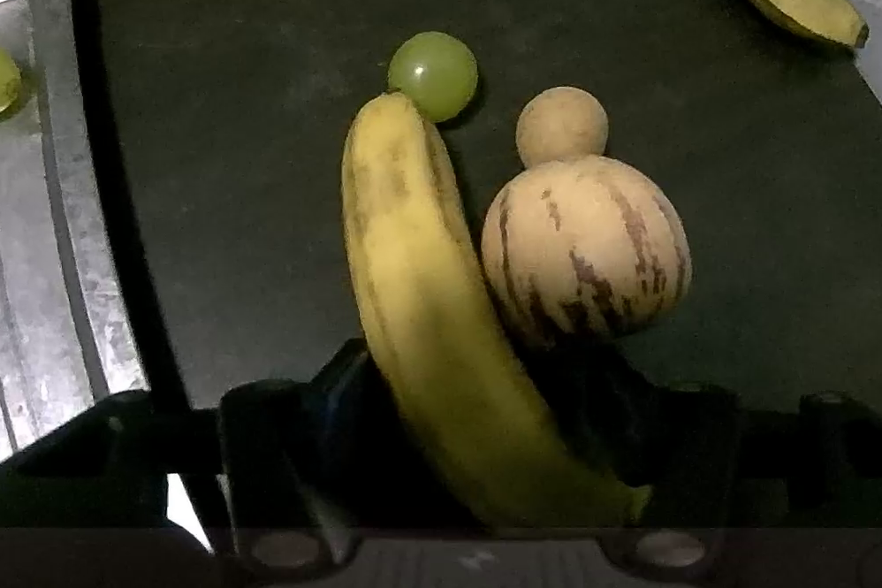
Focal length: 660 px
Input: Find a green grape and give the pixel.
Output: (432,72)
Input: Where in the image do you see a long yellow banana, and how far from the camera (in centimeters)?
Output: (428,294), 14.6 centimetres
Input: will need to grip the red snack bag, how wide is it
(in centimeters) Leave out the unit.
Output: no red snack bag visible
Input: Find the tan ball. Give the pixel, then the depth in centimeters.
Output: (560,124), 18.0 centimetres
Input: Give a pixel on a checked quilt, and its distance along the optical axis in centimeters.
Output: not in frame
